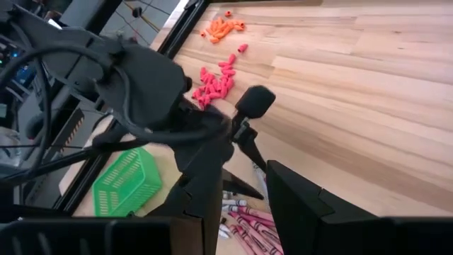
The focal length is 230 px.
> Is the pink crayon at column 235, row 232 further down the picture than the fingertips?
Yes.
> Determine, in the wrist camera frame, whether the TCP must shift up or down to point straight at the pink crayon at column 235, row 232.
Down.
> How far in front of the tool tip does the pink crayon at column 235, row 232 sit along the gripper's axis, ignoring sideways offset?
6 inches.
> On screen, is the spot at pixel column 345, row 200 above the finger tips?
No.
